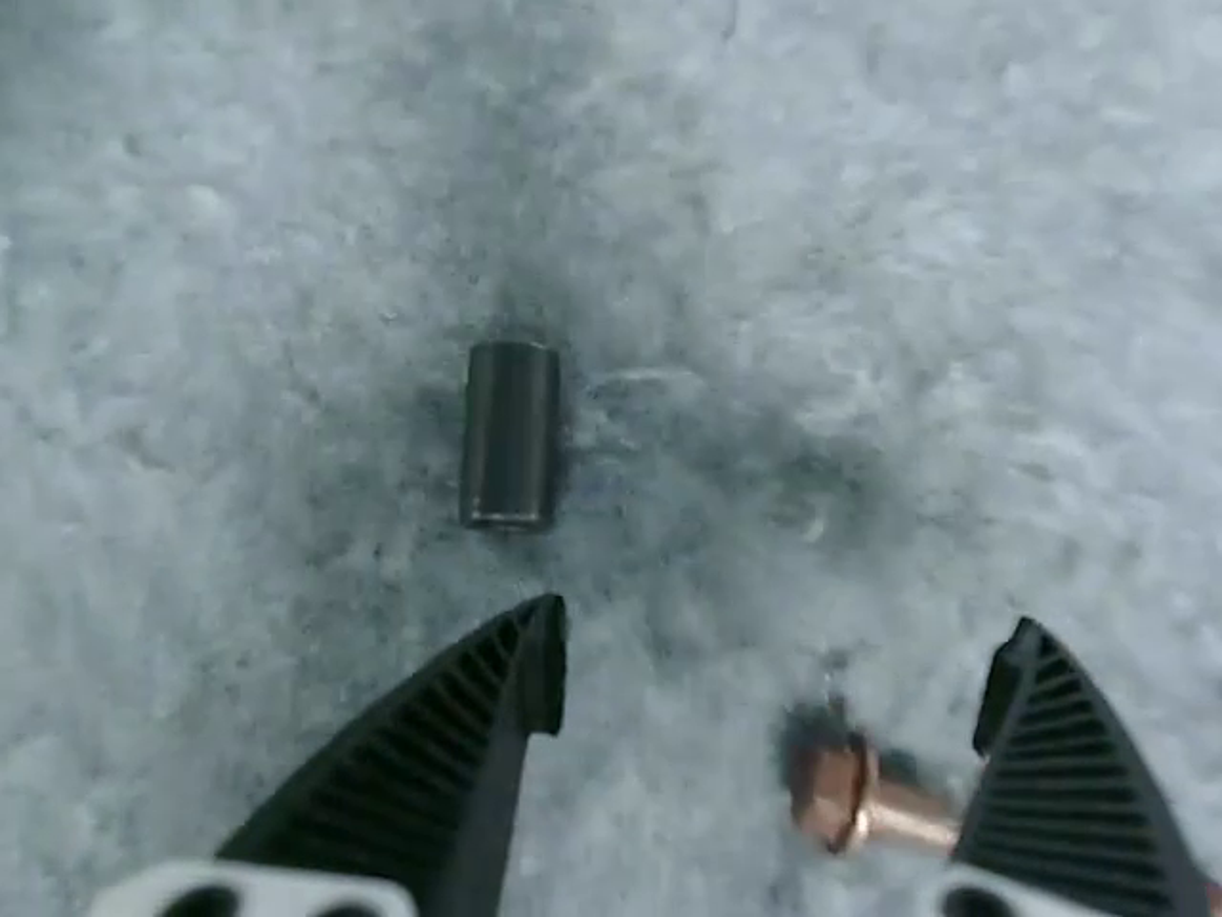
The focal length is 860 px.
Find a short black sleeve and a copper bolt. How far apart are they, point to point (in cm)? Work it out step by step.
Short black sleeve: at (510, 432), depth ≈ 15.6 cm
Copper bolt: at (860, 799), depth ≈ 13.9 cm
Gap across the image ≈ 8.4 cm
Depth gap = 15.6 - 13.9 = 1.7 cm
Distance = √(gap across the image² + depth gap²) = √(8.4² + 1.7²) = 8.6 cm
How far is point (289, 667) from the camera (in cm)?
16.0
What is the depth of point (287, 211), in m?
0.183
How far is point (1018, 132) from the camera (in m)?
0.183
